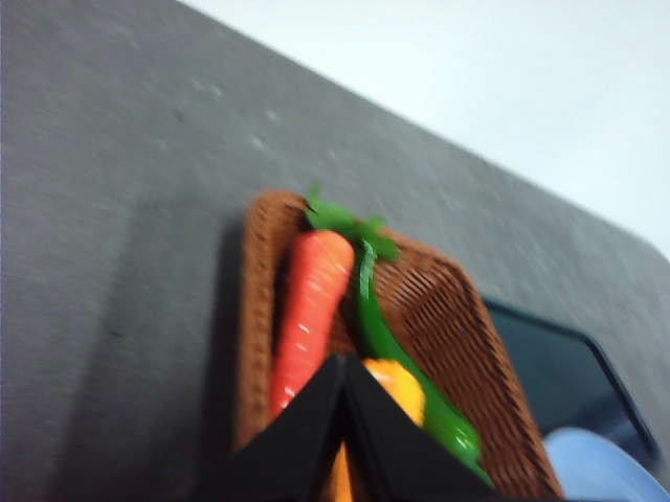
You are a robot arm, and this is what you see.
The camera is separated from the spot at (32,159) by 31.6 cm.
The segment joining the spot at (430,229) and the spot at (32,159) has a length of 39.3 cm.
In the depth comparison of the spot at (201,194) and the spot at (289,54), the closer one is the spot at (201,194).
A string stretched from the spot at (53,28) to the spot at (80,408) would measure 37.1 cm.
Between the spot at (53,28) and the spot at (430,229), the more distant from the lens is the spot at (430,229).
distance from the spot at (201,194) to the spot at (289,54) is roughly 40.3 cm
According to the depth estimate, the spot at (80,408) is 22.8 cm from the camera.
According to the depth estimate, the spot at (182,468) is 23.5 cm from the camera.
